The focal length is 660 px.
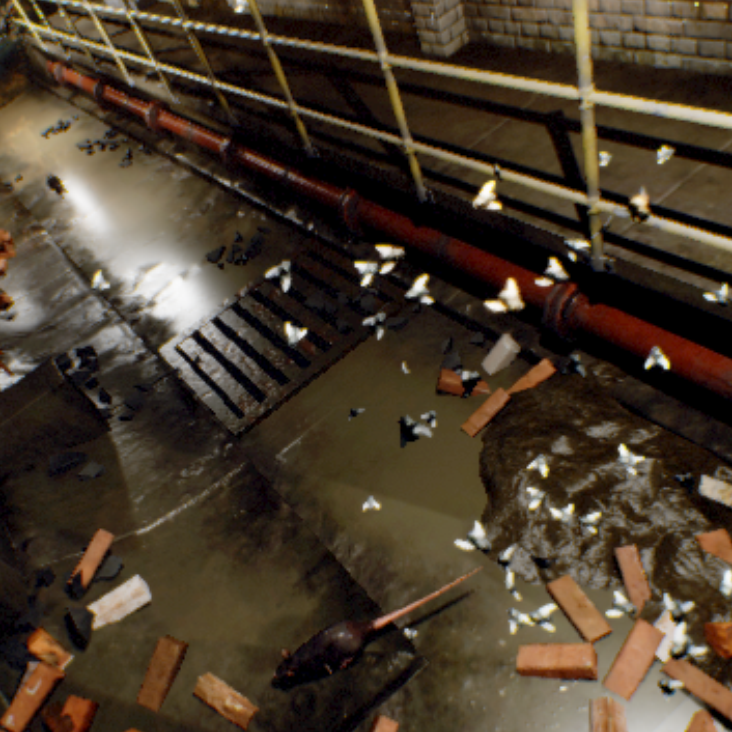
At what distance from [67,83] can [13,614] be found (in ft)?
32.2

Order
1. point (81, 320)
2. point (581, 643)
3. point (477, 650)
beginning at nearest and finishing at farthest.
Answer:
point (581, 643) < point (477, 650) < point (81, 320)

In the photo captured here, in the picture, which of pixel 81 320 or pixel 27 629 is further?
pixel 81 320

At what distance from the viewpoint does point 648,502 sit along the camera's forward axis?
10.3ft

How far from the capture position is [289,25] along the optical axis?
22.2ft

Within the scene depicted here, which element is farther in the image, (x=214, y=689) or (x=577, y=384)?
(x=577, y=384)

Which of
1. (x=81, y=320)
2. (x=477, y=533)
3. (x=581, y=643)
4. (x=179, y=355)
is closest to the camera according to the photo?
(x=477, y=533)

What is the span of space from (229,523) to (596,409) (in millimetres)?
2124

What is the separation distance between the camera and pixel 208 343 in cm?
526

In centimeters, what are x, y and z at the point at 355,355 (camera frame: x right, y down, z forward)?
(-8, -5, 462)

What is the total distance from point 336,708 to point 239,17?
23.6ft

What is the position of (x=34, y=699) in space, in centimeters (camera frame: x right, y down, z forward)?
(-159, 161, 298)

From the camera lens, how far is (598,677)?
8.95 ft

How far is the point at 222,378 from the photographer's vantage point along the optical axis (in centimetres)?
485

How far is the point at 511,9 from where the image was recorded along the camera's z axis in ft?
15.0

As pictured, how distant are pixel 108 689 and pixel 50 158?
858cm

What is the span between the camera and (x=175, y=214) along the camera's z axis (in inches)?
278

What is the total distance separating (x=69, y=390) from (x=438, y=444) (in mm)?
2433

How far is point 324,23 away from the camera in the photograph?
254 inches

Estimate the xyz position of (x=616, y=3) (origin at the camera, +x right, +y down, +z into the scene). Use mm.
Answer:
(1384, -1995, 3958)

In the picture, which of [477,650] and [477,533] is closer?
[477,533]

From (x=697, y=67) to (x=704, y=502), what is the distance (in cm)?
235

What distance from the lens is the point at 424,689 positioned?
2896mm
